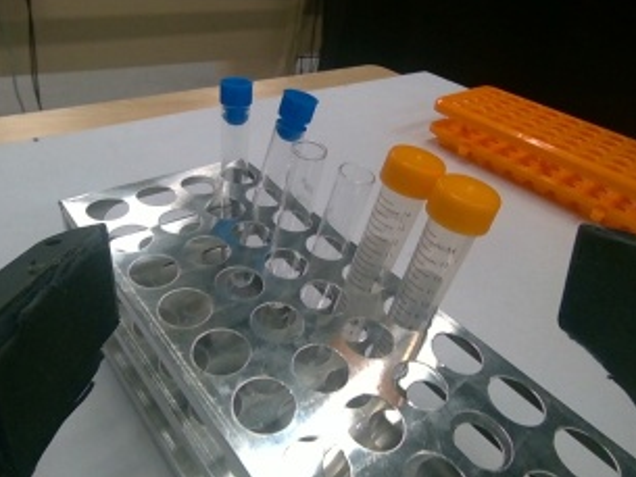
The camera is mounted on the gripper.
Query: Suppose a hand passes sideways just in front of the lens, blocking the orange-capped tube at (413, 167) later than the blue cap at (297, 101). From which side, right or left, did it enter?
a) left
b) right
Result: a
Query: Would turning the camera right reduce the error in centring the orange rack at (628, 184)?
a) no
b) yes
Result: b
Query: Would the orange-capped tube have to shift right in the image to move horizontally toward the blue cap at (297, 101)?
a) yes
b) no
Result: b
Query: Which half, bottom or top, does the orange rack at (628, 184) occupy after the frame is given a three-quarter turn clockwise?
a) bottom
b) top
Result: b
